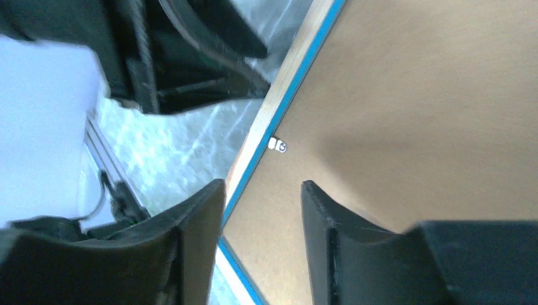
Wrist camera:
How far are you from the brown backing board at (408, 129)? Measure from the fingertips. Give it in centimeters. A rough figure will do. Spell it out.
eight centimetres
